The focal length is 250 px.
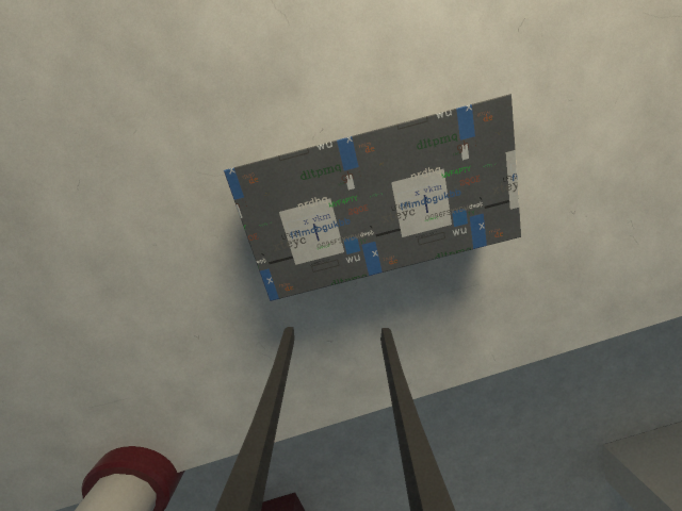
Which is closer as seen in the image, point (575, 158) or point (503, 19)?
point (503, 19)

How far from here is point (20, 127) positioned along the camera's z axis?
0.199 metres

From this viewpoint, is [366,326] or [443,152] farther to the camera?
[366,326]

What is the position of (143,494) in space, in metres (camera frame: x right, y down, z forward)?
(-0.203, 0.245, 0.261)

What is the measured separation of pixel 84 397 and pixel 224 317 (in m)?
0.175

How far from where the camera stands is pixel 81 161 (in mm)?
207

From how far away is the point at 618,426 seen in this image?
1.115 meters

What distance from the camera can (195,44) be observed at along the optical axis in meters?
0.191

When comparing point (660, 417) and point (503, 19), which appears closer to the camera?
point (503, 19)

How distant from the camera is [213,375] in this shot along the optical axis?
0.862ft

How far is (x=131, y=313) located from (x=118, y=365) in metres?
0.062

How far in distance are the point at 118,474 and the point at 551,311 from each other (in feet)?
1.571

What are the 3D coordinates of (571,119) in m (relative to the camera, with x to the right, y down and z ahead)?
(0.197, -0.116, 0.216)

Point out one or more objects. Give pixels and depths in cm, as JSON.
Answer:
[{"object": "box", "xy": [382, 198], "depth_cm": 17.8}]

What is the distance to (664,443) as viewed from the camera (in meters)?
1.072

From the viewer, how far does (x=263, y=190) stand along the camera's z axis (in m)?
0.173

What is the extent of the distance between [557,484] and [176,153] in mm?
1903

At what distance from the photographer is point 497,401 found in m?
1.050
